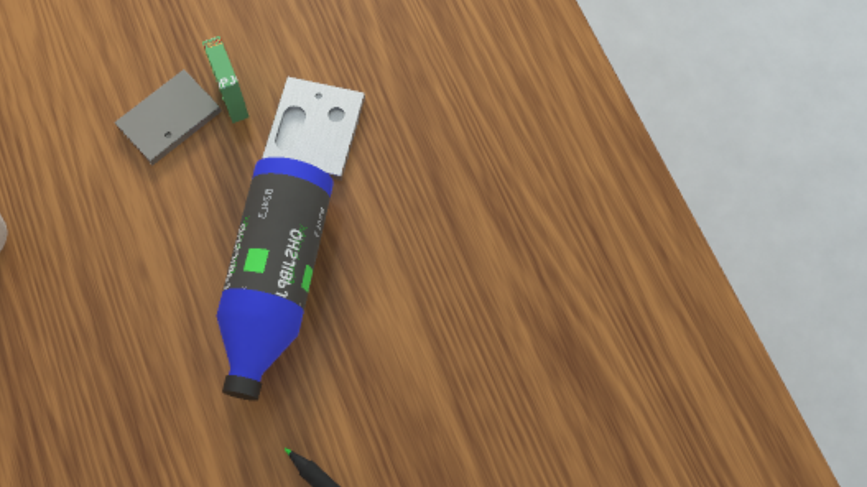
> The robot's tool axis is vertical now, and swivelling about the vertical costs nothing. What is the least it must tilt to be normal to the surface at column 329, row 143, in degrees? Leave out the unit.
0
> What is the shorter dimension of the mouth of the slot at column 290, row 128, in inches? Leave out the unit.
0.8
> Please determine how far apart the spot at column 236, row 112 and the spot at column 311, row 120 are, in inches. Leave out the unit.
2.7
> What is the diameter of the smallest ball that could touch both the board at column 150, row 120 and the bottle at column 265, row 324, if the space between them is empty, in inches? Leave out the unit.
3.3
